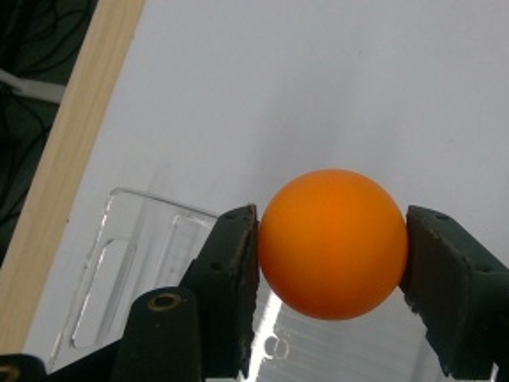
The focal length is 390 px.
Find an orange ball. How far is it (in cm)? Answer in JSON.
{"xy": [333, 239], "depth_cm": 8.0}
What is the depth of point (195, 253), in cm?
33.4
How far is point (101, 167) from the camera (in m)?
0.393
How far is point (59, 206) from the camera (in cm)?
42.1
